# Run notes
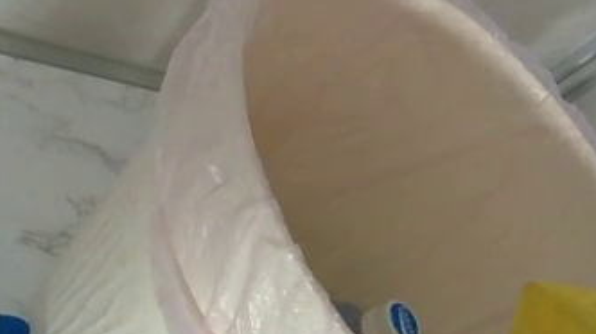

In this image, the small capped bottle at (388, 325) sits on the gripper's right.
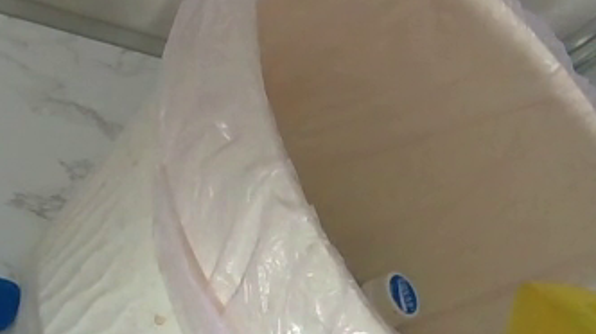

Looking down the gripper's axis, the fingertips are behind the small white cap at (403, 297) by 24 cm.
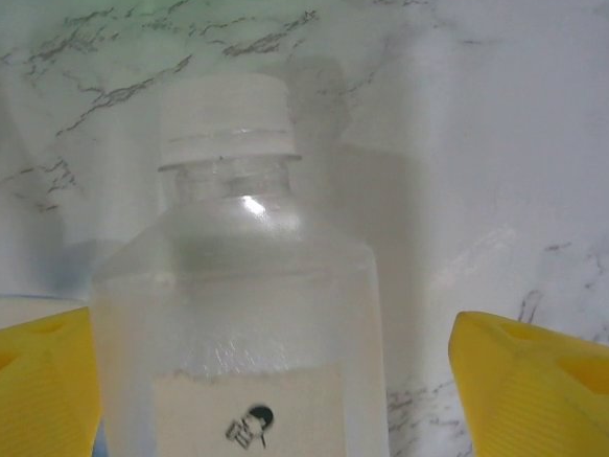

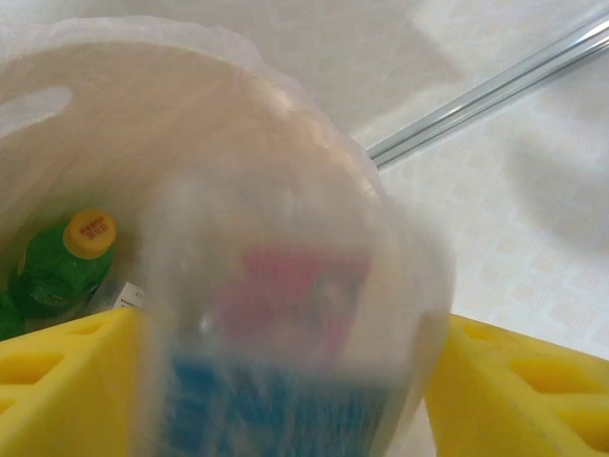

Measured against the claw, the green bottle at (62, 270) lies left.
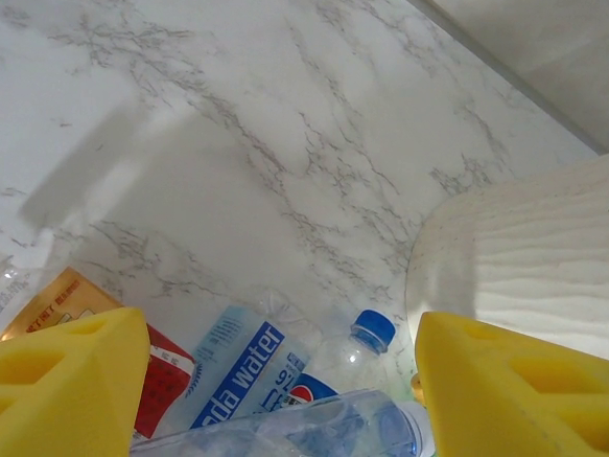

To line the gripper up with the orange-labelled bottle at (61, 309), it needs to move 11 cm to the left.
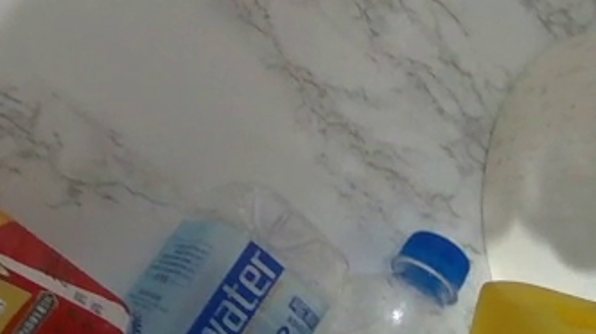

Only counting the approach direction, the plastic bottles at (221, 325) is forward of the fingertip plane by 10 cm.
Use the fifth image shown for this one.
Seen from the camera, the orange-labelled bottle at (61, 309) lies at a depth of 20 cm.
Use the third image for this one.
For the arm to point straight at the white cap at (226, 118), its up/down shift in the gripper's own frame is 5 cm up.
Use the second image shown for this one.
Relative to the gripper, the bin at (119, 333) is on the left.
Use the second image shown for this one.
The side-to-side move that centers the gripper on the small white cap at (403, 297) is 10 cm to the right.
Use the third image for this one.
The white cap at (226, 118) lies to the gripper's left.
